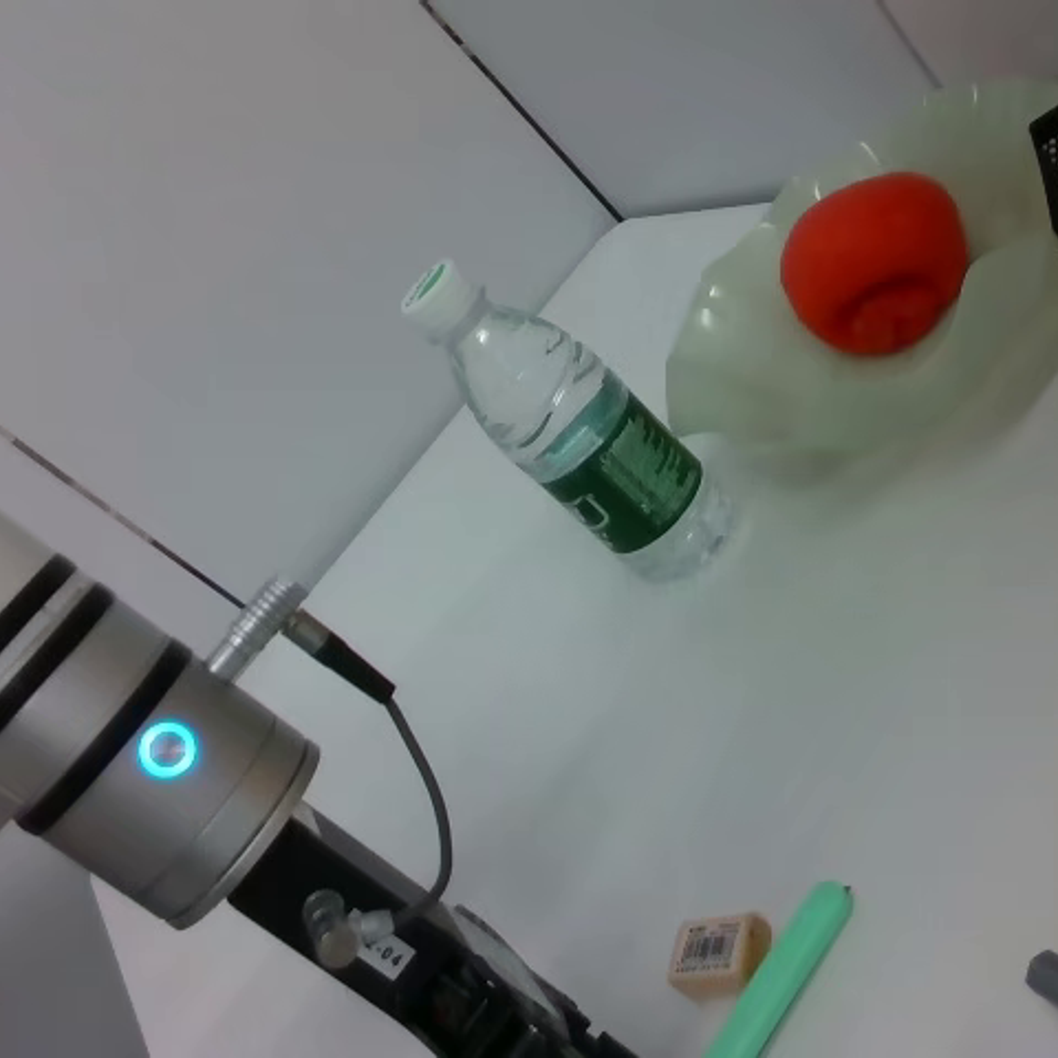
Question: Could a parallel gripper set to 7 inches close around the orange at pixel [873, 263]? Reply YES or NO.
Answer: YES

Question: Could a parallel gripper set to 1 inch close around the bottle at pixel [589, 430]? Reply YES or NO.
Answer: NO

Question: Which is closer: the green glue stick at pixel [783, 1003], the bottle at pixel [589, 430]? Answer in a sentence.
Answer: Measured from the camera, the closer of the green glue stick at pixel [783, 1003] and the bottle at pixel [589, 430] is the green glue stick.

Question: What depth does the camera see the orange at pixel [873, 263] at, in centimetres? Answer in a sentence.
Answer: The orange at pixel [873, 263] sits 60.1 centimetres from the camera.

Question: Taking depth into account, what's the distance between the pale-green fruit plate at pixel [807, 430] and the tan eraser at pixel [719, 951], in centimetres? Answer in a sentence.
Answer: The segment joining the pale-green fruit plate at pixel [807, 430] and the tan eraser at pixel [719, 951] has a length of 23.3 centimetres.

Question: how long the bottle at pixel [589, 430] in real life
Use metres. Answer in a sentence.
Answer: Measured along its longest side, the bottle at pixel [589, 430] is about 0.182 metres.

